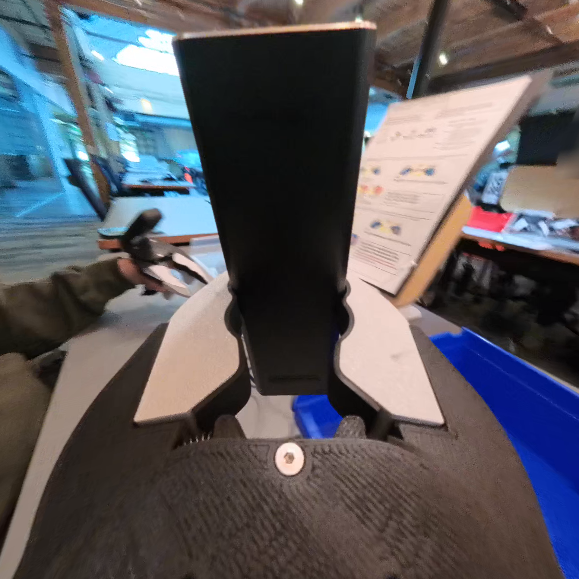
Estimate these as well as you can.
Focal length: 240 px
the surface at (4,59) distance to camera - 417 centimetres
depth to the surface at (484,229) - 154 centimetres
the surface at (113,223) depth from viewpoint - 111 centimetres
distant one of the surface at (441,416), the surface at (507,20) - the surface at (507,20)
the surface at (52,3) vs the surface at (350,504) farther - the surface at (52,3)
